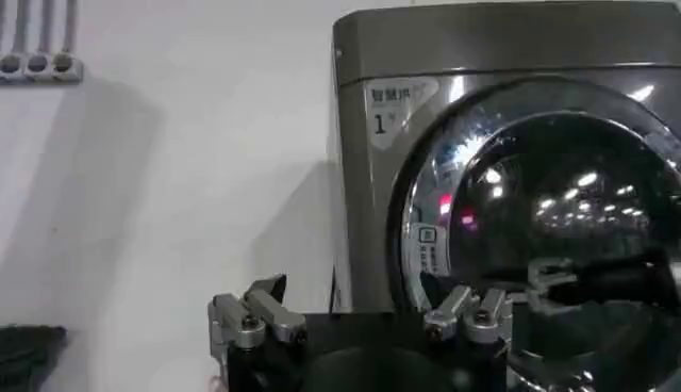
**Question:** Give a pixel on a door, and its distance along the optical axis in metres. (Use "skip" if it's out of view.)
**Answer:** x=554, y=214, 0.65 metres

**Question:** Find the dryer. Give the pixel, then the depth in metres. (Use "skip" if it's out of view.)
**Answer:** x=500, y=43, 0.64 metres

